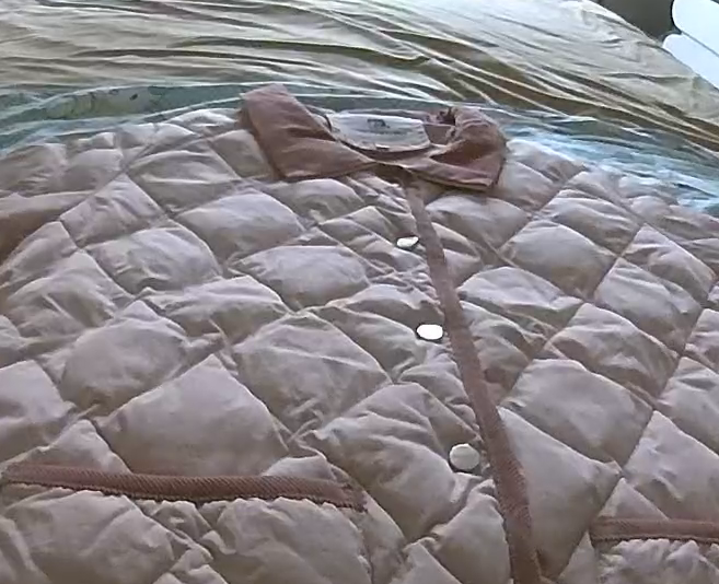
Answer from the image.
Input: Can you tell if the surface at (705, 509) is closer to the camera than the surface at (283, 300)?
Output: yep
Input: Can you tell if the surface at (384, 13) is closer to the camera than the surface at (445, 409)?
Output: nope
Input: Can you tell if the surface at (262, 108) is closer to the camera than the surface at (685, 264)?
Output: nope
Input: distance camera the surface at (102, 142)
Output: I'd estimate 20.9 inches.
Input: How far are the surface at (705, 509) and the surface at (262, 108) from each other?
Output: My estimate is 18.3 inches.
Input: Please compute the straight-line distance between the surface at (445, 409) and the surface at (102, 142).
Output: ~15.0 inches
